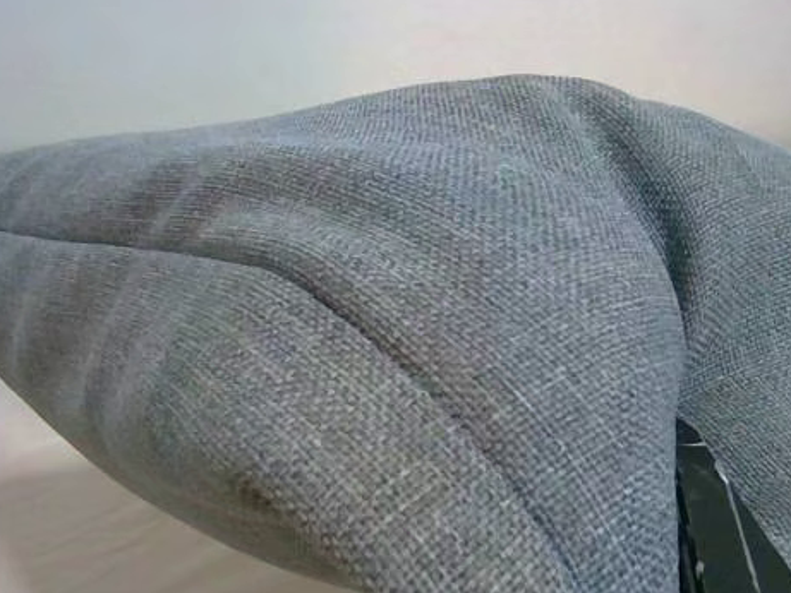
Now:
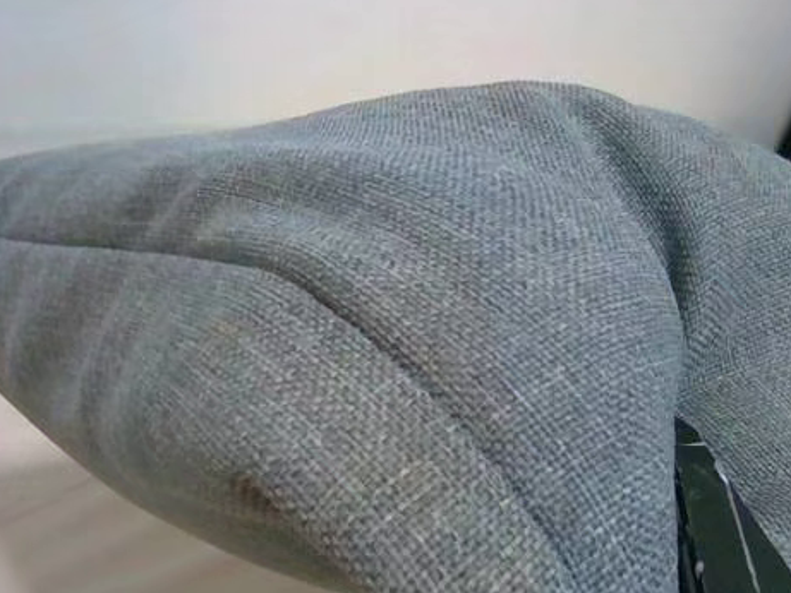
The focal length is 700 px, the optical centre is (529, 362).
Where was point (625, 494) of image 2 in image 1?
moved
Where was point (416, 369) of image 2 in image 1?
moved
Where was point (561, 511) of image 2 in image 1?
moved
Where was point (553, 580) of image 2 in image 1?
moved
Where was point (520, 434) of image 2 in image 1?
moved
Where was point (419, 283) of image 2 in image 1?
moved
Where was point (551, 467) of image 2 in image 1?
moved
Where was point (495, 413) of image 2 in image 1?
moved
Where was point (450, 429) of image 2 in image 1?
moved
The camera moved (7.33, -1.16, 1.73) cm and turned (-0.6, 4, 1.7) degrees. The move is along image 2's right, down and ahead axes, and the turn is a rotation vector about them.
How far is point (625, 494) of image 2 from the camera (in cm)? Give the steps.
Same point in image 1: it moved, so can't triangulate
Depth ≈ 6.6 cm
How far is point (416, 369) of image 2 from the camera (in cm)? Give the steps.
Same point in image 1: it moved, so can't triangulate
Depth ≈ 6.7 cm
